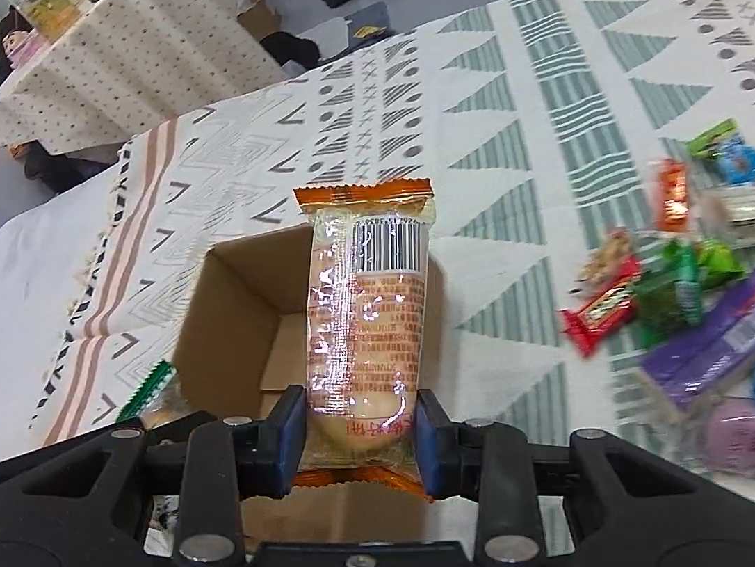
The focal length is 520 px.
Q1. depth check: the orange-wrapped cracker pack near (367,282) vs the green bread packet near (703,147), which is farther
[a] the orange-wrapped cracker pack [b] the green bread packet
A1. [b] the green bread packet

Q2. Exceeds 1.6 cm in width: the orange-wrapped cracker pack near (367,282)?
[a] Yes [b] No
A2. [a] Yes

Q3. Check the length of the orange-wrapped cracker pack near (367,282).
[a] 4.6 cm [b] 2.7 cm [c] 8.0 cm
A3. [c] 8.0 cm

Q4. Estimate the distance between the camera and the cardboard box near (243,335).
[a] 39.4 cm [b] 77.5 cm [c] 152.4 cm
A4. [a] 39.4 cm

